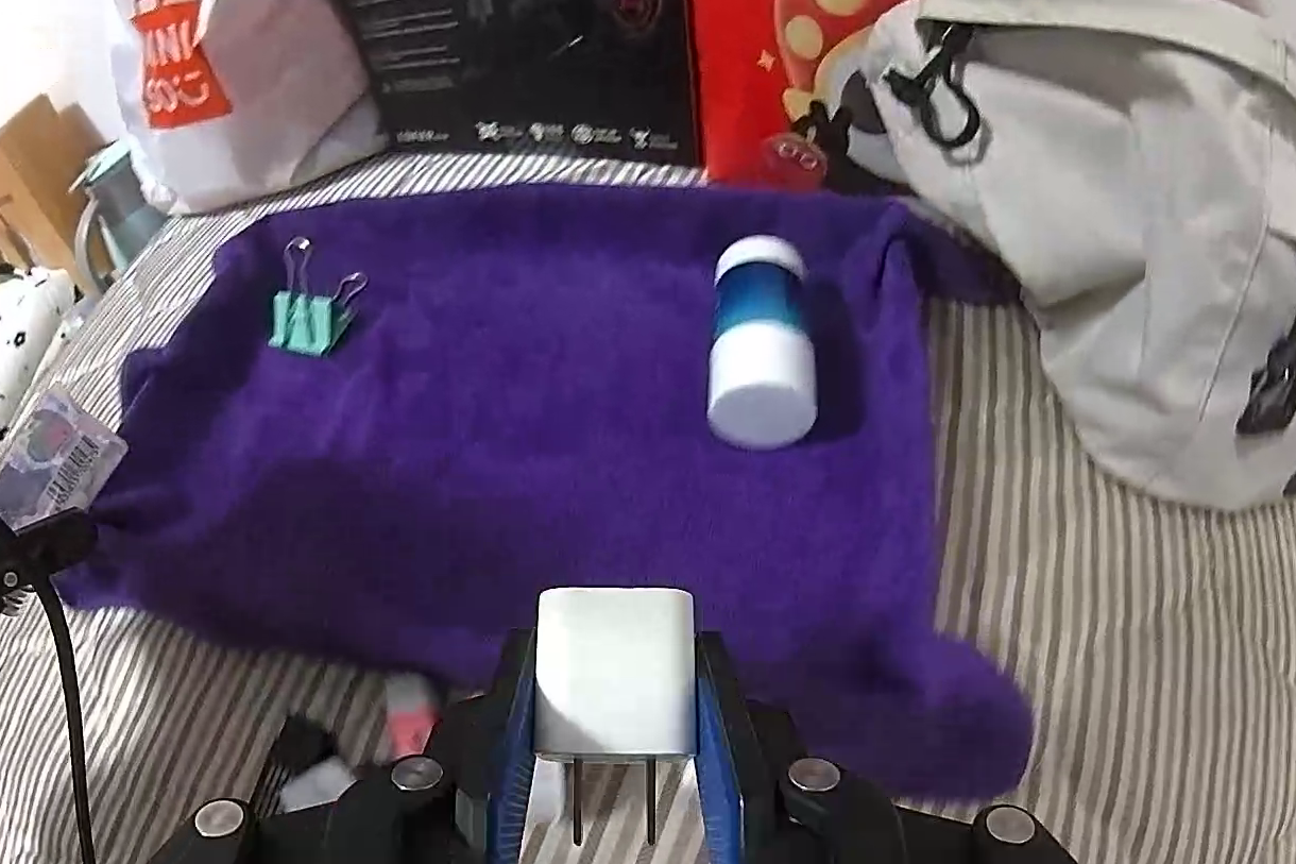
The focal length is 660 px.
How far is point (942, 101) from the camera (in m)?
0.168
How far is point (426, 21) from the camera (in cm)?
29.0
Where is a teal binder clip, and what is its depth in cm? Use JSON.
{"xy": [308, 319], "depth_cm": 27.8}
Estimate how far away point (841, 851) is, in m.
0.061
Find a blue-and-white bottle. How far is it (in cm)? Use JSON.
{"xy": [760, 358], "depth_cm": 20.2}
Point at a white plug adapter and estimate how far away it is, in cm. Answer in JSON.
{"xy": [614, 680], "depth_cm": 10.3}
